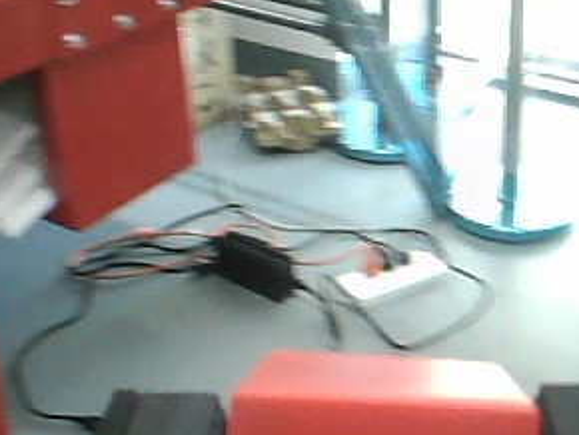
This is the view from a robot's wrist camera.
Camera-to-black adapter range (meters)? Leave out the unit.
1.99
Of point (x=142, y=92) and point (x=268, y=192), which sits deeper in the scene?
point (x=268, y=192)
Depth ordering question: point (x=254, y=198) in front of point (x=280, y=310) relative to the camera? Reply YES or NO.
NO
